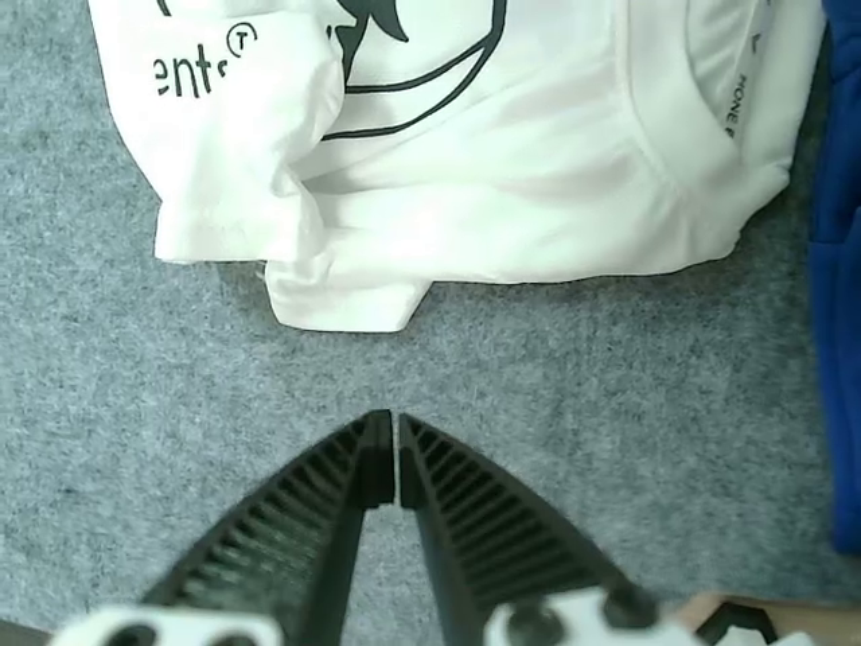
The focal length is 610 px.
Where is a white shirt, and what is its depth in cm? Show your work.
Pixel: (511, 162)
Opposite edges: (139, 166), (790, 166)
Span in pixels = 790 - 139 = 651 px
Actual span ≈ 23.3 cm
Depth = focal length * actual span / span in pixels = 610 * 23.3 / 651 = 21.8 cm
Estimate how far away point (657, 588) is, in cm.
21.7
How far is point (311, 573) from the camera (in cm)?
8.4
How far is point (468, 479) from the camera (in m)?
0.110
